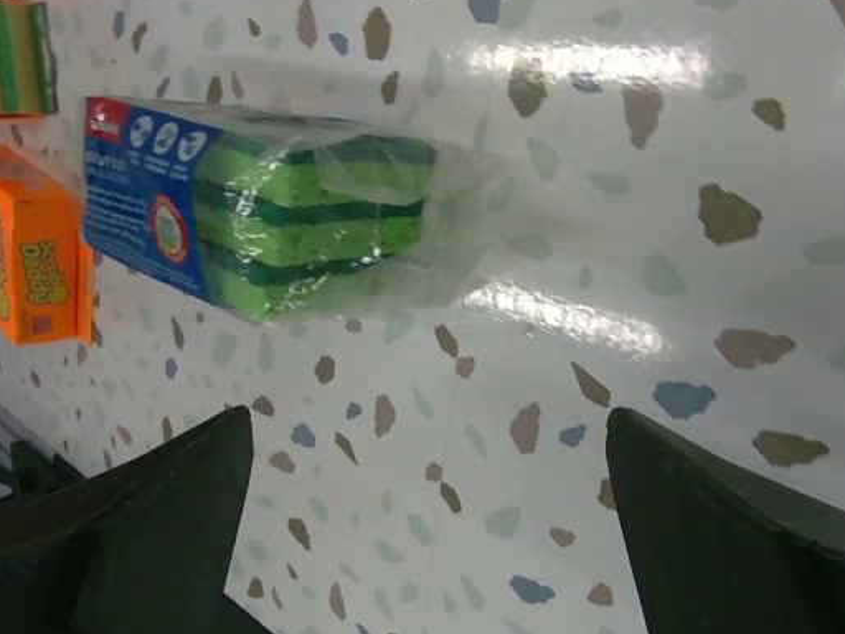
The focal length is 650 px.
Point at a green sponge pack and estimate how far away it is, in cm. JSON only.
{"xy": [268, 215], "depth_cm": 19.5}
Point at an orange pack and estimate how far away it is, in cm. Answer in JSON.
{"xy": [18, 256], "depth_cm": 40.7}
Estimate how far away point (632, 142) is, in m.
0.195
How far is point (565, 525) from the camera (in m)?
0.237
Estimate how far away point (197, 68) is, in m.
0.320
